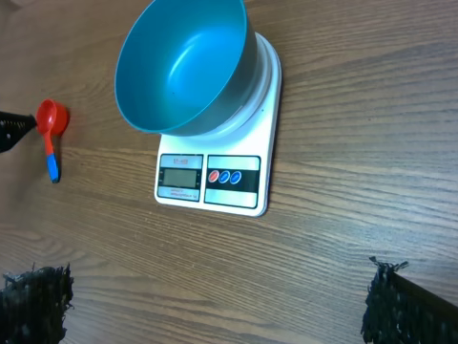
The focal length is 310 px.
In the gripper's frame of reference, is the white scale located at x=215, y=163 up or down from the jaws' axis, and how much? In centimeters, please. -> 6.7 down
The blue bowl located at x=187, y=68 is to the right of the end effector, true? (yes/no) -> No
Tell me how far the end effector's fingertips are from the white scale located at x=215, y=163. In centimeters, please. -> 25.9
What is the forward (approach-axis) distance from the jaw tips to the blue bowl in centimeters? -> 32.3
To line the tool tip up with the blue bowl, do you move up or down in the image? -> up
